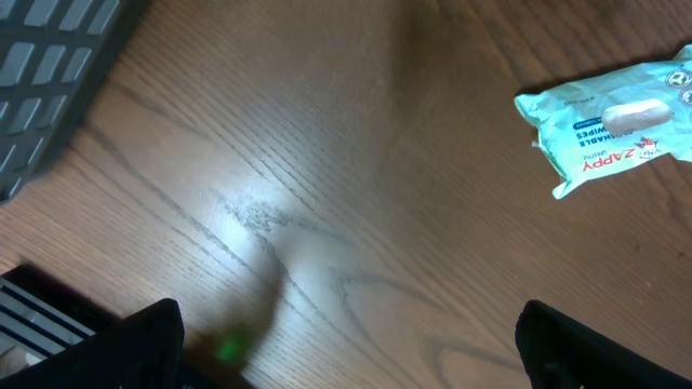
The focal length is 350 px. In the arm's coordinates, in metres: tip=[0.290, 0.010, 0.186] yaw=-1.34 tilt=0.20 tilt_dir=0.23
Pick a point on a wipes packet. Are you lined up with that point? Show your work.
Wipes packet: pixel (611, 119)
Spot straight below the gripper: (347, 175)
Offset right in the picture ≈ 0.181 m
Offset up in the picture ≈ 0.048 m
Picture right, in the arm's axes = (cos(yaw), sin(yaw)) = (cos(-1.34), sin(-1.34)) = (0.229, -0.973)
Picture up, in the arm's axes = (-sin(yaw), cos(yaw)) = (0.973, 0.229)
Move = offset right × picture right + offset up × picture up = 0.181 × (0.229, -0.973) + 0.048 × (0.973, 0.229) = (0.088, -0.165) m
New position = tip + move = (0.290, 0.010) + (0.088, -0.165) = (0.378, -0.155) m
Distance to move = √(0.088² + (-0.165)²) = 0.187 m
Lined up (within 0.02 m)? 0.187 ≥ 0.02, so no
